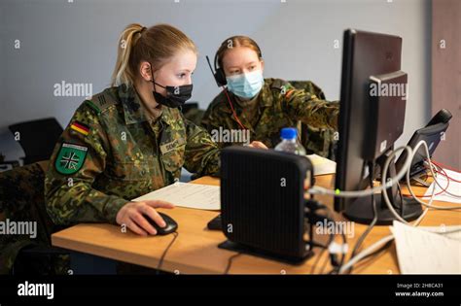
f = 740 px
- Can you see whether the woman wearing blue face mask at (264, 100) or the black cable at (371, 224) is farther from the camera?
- The woman wearing blue face mask is deeper.
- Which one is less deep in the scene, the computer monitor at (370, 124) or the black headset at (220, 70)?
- The closer one is the computer monitor.
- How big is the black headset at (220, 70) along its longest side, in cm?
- 23 centimetres end to end.
